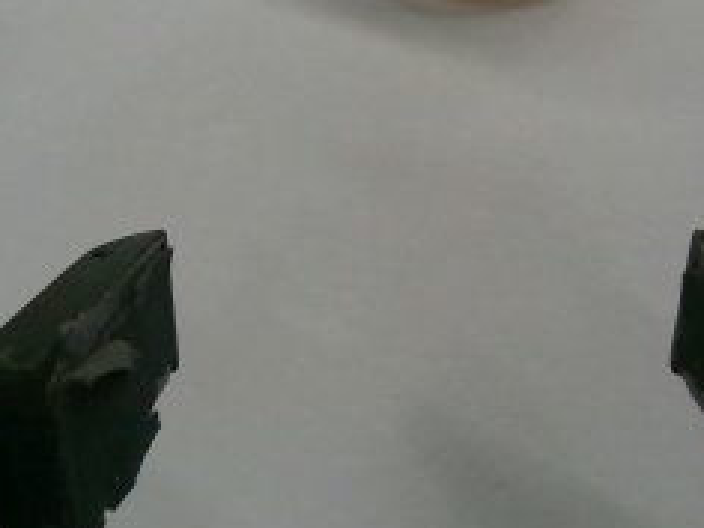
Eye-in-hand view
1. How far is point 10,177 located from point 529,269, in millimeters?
160 millimeters
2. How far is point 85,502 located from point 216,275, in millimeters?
109 millimeters
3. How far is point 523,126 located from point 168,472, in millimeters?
138 millimeters
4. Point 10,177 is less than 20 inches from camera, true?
Yes
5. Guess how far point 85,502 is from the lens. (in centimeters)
7.0 centimeters
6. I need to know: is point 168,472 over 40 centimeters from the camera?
No
